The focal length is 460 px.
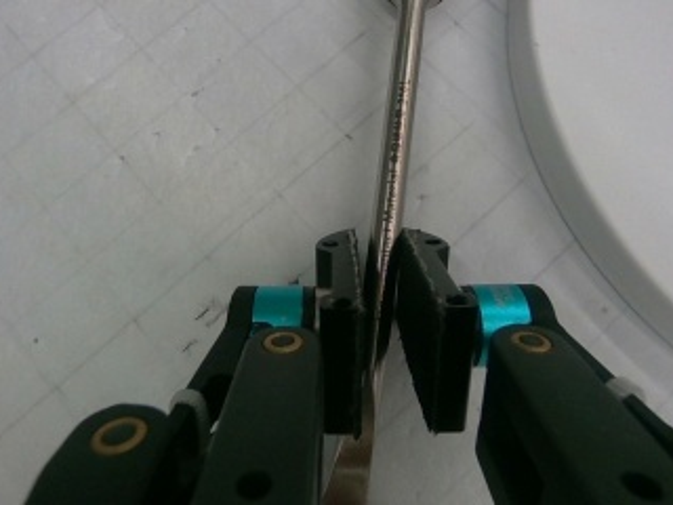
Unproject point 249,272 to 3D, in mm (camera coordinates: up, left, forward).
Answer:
(-5, 21, 110)

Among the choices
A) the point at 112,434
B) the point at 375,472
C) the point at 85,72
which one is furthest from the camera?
the point at 85,72

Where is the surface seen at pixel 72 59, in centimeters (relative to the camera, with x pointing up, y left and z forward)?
(5.3, 7.2, 12.3)

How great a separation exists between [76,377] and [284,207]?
64 mm

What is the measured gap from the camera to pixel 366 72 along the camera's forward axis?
4.72 inches

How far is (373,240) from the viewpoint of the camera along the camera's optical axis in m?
0.095

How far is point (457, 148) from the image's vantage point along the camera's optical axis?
11.5 cm

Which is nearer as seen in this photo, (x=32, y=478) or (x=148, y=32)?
(x=32, y=478)

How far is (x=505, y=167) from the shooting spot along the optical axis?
114mm

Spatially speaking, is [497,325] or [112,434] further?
[497,325]

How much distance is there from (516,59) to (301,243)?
0.234 ft

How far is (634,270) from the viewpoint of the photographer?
0.327 ft

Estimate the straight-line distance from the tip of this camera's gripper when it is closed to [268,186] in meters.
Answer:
0.035

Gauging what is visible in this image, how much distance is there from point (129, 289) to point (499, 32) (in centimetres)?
11.6

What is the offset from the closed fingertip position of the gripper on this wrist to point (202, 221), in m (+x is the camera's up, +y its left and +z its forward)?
(0.016, 0.040, 0.000)

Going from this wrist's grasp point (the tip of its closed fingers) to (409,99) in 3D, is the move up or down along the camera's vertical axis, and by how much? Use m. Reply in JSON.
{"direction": "up", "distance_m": 0.044}

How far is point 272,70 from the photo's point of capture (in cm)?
12.1

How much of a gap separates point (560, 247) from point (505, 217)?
1.4 cm

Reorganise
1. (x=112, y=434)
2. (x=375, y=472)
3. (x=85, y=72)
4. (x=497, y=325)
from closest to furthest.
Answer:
(x=112, y=434) < (x=497, y=325) < (x=375, y=472) < (x=85, y=72)

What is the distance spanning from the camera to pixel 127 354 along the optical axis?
0.107m

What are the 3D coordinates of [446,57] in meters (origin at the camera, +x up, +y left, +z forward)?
(0.051, -0.029, 0.120)

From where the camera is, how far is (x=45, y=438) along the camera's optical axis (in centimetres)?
10.3

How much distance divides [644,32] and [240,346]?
0.114 meters

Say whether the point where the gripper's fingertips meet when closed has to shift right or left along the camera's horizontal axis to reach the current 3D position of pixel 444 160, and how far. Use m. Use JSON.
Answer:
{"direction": "right", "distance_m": 0.020}

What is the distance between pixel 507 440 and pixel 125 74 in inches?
4.89

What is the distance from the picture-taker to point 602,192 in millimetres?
100
